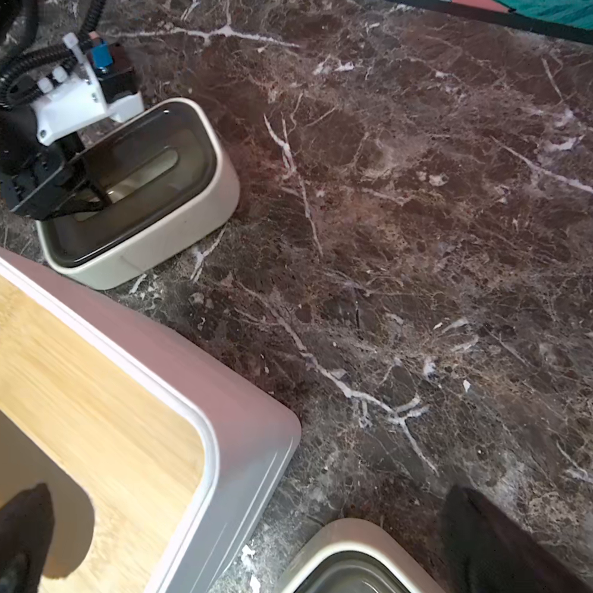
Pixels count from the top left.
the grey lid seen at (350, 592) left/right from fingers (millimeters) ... right: 68
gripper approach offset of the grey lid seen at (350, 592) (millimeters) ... 85
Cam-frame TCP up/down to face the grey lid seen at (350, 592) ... down
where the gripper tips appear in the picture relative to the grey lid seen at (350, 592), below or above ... above
